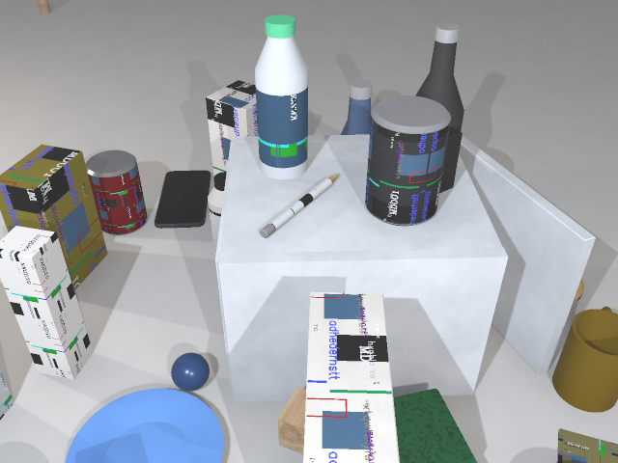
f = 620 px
Between point (x=86, y=216) and the mug near (x=588, y=367), the one that lies farther from the camera is point (x=86, y=216).
Between point (x=172, y=226) and the ball near (x=190, y=371), the one that lies farther from the camera is point (x=172, y=226).
Between the pen near (x=296, y=206) and point (x=214, y=320), the one that lies farther from the camera is point (x=214, y=320).
Between the bottle near (x=282, y=102) and point (x=206, y=318), the one that lies farther from the camera is point (x=206, y=318).
The z-distance from the camera to point (x=406, y=403) is 637 millimeters.
